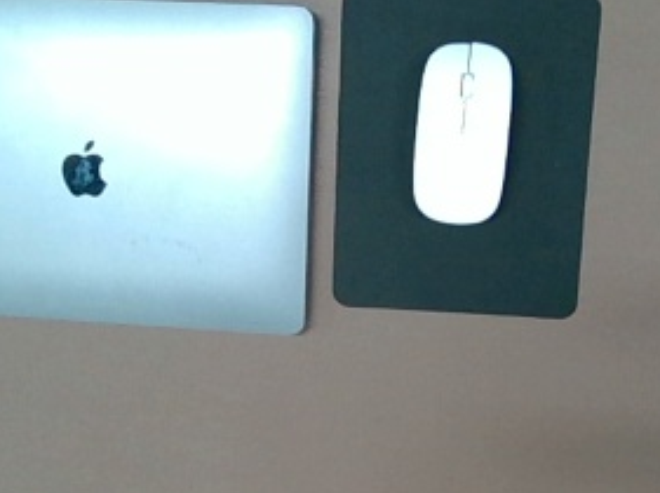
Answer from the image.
Prompt: how long the mouse in real life
Response: 0.113 m

Prompt: Distance of the silver laptop at [83, 158] relative to the mouse at [463, 118]?
Response: 0.253 m

Prompt: Can you estimate how wide the mouse actually is?
Response: 0.058 m

Prompt: What distance separates the silver laptop from the camera?
Response: 0.601 m

